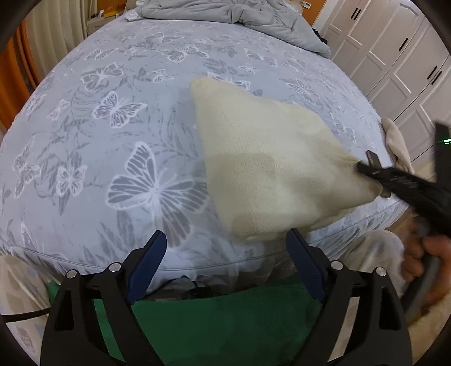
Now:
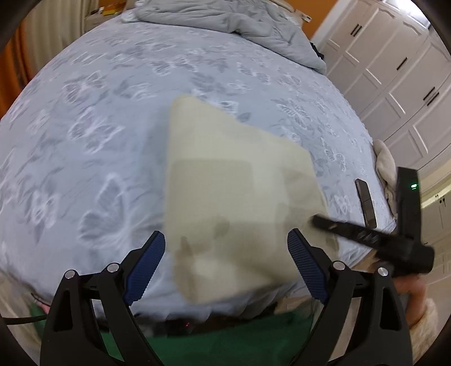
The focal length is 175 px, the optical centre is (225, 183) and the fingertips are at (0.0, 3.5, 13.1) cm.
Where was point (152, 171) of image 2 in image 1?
[179, 137]
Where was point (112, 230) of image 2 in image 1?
[142, 191]
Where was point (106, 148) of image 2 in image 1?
[132, 121]
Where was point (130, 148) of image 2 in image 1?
[155, 120]
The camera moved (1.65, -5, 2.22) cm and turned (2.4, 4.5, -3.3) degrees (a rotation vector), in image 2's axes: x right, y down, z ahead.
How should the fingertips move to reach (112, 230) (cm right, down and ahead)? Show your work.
Same point in image 1: (142, 191)
Lens distortion: too large to triangulate
Estimated depth ≈ 19.1 cm
Right of the camera ≈ -14.9 cm
Down from the camera ≈ 6.2 cm
From the fingertips = (right, down, depth) − fingertips = (-14.9, 6.2, 19.1) − (0.0, 3.5, 13.1) = (-14.9, 2.7, 6.0) cm
Is that point where the fingertips would close? no
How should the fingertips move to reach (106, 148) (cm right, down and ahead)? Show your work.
Same point in image 1: (132, 121)
Lens distortion: too large to triangulate
Estimated depth ≈ 23.4 cm
Right of the camera ≈ -19.5 cm
Down from the camera ≈ -5.9 cm
From the fingertips = (right, down, depth) − fingertips = (-19.5, -5.9, 23.4) − (0.0, 3.5, 13.1) = (-19.5, -9.4, 10.3) cm
Is that point where the fingertips would close? no
